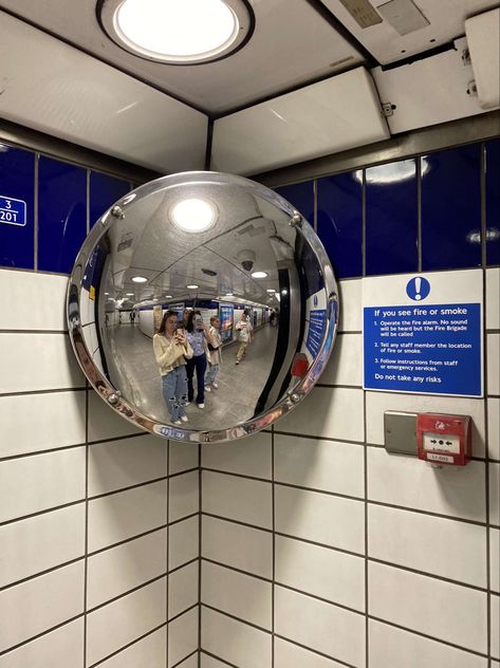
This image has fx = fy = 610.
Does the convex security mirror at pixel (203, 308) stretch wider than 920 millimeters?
no
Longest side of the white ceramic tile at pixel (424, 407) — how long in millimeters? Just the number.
196
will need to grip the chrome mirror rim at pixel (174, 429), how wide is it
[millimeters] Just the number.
472
